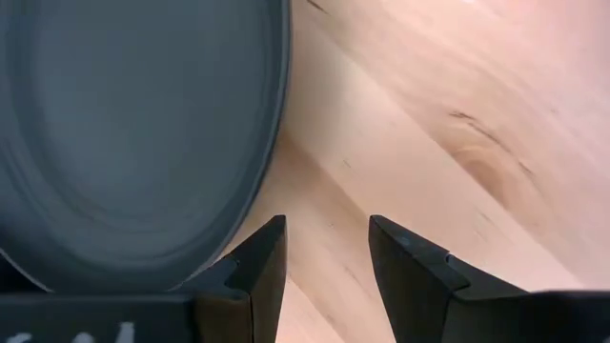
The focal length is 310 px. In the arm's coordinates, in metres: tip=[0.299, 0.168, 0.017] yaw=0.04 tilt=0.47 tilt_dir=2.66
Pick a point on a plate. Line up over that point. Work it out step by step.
Plate: pixel (133, 133)
Spot straight below the gripper: (355, 206)
Gap right in the image ≈ -0.124 m
Gap up in the image ≈ 0.033 m
Image right, in the arm's axes = (cos(yaw), sin(yaw)) = (cos(0.04), sin(0.04)) = (0.999, 0.040)
Image up, in the arm's axes = (-sin(yaw), cos(yaw)) = (-0.040, 0.999)
Move = gap right × image right + gap up × image up = -0.124 × (0.999, 0.040) + 0.033 × (-0.040, 0.999) = (-0.125, 0.028) m
Target = tip + move = (0.299, 0.168) + (-0.125, 0.028) = (0.174, 0.196) m
Length of the move = √((-0.125)² + 0.028²) = 0.128 m
Lined up already (within 0.02 m)? 0.128 ≥ 0.02, so no
